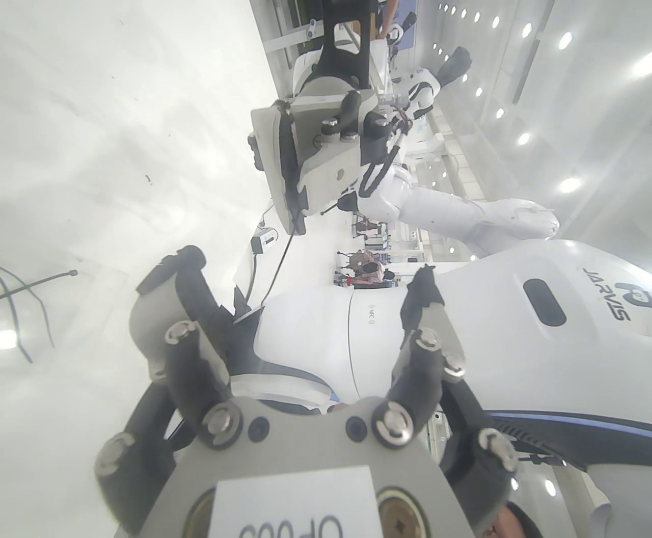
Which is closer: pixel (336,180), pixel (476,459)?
pixel (476,459)

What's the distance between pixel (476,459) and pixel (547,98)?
approximately 605 centimeters

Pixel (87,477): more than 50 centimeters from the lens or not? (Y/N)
N

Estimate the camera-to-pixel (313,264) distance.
approximately 287 centimeters

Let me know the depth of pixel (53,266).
approximately 20 centimeters

